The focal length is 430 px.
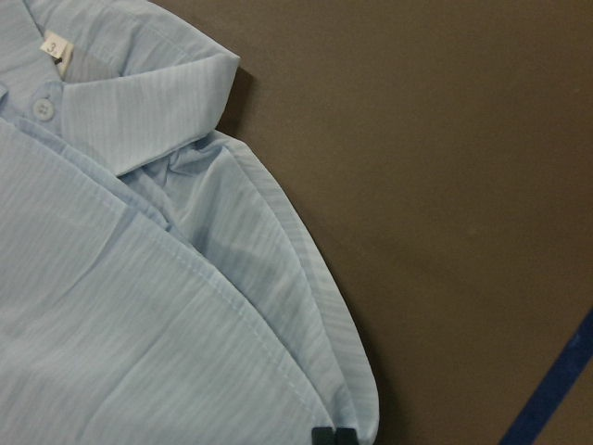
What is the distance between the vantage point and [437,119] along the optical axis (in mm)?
197

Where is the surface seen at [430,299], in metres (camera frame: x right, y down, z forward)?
(0.058, 0.035, 0.188)

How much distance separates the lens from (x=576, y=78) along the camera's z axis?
186 mm

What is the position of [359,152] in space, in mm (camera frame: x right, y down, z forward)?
(29, -33, 203)

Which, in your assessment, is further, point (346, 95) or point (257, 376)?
point (346, 95)

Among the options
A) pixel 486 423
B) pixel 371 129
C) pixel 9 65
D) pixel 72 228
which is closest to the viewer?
pixel 486 423

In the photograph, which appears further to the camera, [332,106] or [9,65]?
[9,65]

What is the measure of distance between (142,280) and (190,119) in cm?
8.3

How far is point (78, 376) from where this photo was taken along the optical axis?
0.21 metres

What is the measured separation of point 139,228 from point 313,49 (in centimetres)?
12.5

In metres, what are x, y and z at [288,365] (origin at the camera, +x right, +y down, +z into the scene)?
(-0.004, 0.062, 0.183)

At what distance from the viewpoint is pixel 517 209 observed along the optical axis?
18.5 centimetres

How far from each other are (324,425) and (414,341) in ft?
0.17

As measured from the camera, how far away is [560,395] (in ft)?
0.56

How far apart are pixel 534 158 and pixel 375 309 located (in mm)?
95

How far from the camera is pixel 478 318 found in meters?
0.18

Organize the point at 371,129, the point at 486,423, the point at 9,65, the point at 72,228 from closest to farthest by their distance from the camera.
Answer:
the point at 486,423, the point at 371,129, the point at 72,228, the point at 9,65

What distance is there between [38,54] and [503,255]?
0.27 meters

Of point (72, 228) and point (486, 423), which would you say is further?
point (72, 228)

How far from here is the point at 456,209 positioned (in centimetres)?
19.0

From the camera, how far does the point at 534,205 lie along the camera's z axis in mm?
183

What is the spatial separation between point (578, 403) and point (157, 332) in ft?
0.60

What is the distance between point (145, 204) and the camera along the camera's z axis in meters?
0.22
